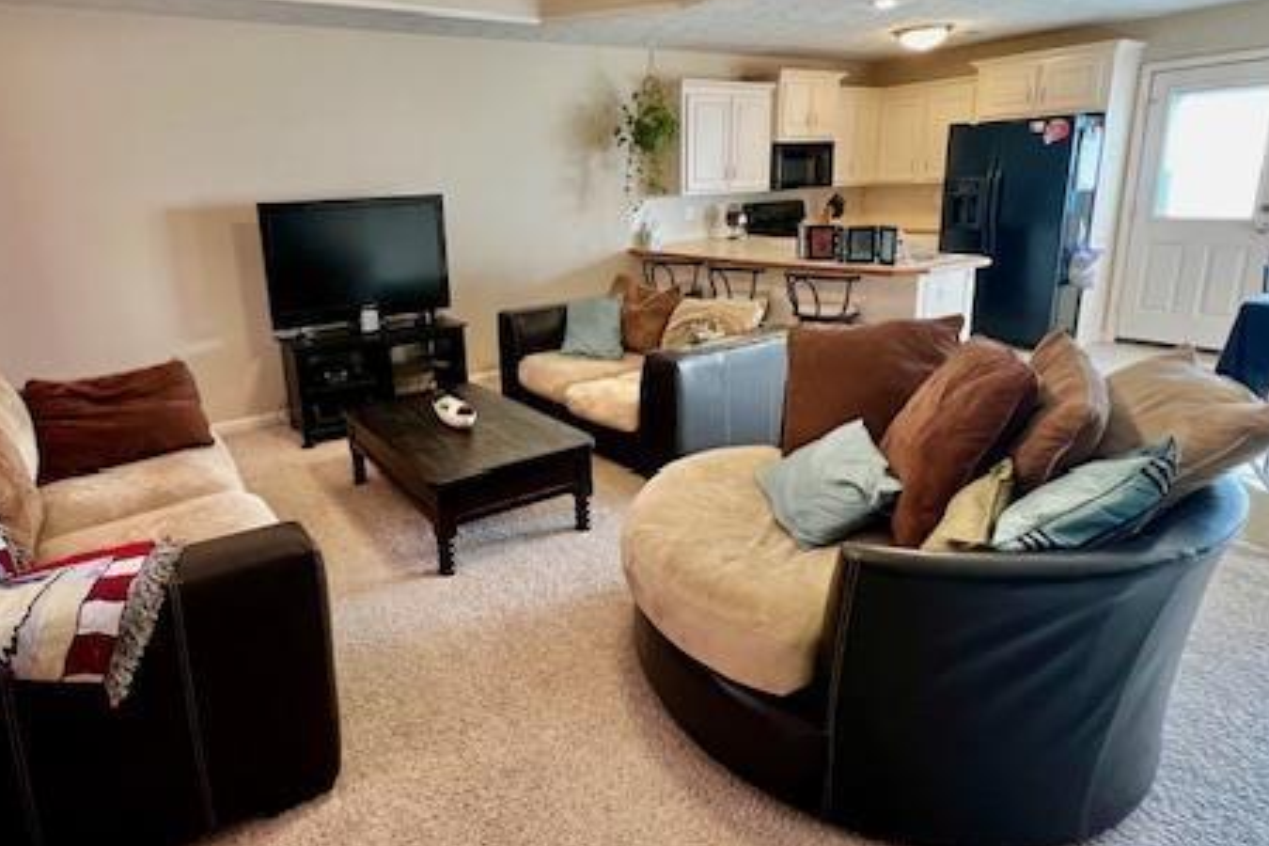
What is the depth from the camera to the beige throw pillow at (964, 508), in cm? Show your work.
Edges: (1010, 459), (950, 552)
Real size parallel to the image plane: about 24.2 cm
Size in the image = sqrt((1010 - 950)^2 + (552 - 459)^2) = 111 px
Focal length: about 740 px
Depth = focal length * real size / size in the image = 740 * 24.2 / 111 = 161.3 cm
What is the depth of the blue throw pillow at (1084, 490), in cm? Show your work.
Edges: (991, 537), (1176, 475)
Real size parallel to the image plane: about 37.6 cm
Size in the image = sqrt((1176 - 991)^2 + (537 - 475)^2) = 195 px
Depth = focal length * real size / size in the image = 740 * 37.6 / 195 = 142.7 cm
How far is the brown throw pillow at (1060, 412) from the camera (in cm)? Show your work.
Edges: (1056, 331), (1025, 493)
Real size parallel to the image plane: about 37.0 cm
Size in the image = sqrt((1056 - 1025)^2 + (493 - 331)^2) = 165 px
Depth = focal length * real size / size in the image = 740 * 37.0 / 165 = 165.9 cm
